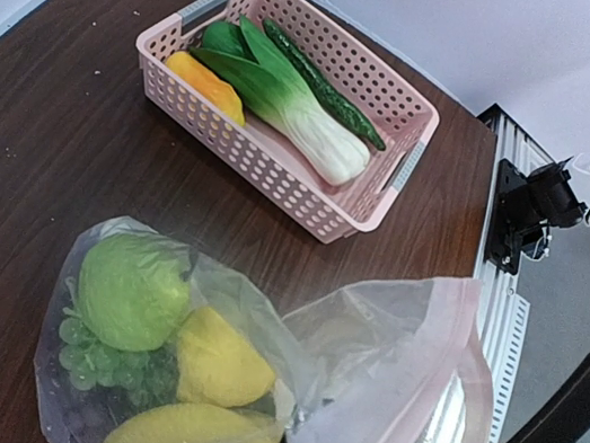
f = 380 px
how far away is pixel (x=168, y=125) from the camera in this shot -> about 39.2 cm
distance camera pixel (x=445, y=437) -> about 37.4 cm
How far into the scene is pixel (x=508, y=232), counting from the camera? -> about 50.8 cm
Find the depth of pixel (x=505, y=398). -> about 42.8 cm
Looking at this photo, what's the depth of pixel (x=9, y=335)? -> about 27.1 cm
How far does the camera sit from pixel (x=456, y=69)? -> about 59.9 cm
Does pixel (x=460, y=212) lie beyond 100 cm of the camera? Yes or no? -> no
